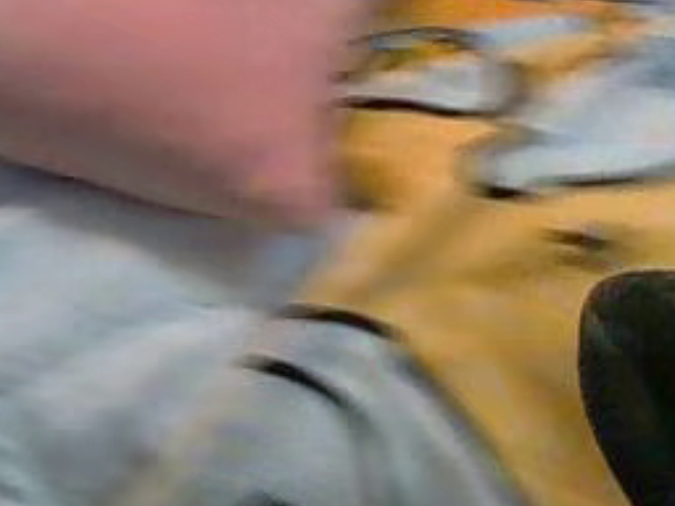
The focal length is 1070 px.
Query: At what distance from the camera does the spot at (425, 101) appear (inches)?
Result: Roughly 18.8 in.
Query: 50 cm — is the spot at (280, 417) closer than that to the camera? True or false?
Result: True.
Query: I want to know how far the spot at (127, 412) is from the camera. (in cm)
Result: Roughly 41.1 cm.
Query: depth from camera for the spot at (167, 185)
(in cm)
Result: Roughly 42.0 cm.
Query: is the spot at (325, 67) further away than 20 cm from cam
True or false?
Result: True.
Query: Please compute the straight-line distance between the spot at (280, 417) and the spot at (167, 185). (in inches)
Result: Roughly 4.0 in.
